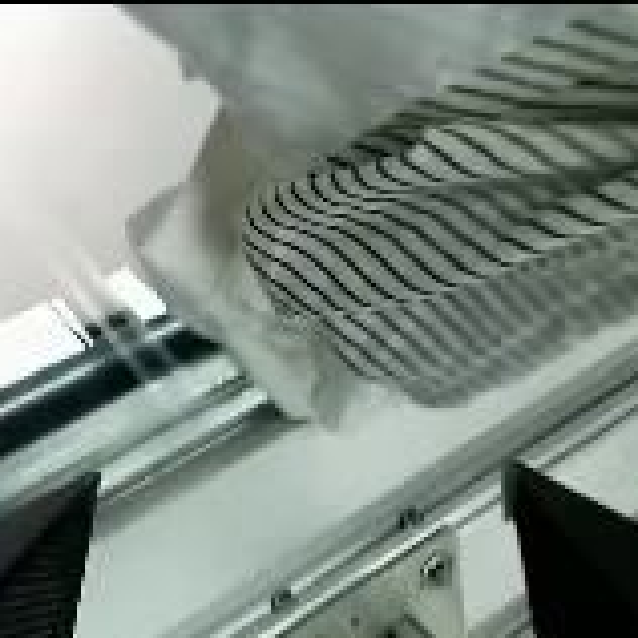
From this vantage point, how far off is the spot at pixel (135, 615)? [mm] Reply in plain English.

Roughly 376 mm.

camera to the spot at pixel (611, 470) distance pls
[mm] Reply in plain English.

Maybe 549 mm.

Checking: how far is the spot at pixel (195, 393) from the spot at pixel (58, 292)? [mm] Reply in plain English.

68 mm

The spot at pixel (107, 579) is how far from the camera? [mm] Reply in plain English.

362 mm from the camera.

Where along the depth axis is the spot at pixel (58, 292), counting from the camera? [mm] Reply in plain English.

Roughly 312 mm.

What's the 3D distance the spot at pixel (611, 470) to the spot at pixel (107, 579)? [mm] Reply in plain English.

Looks like 308 mm.

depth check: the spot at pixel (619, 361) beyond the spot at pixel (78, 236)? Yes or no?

yes

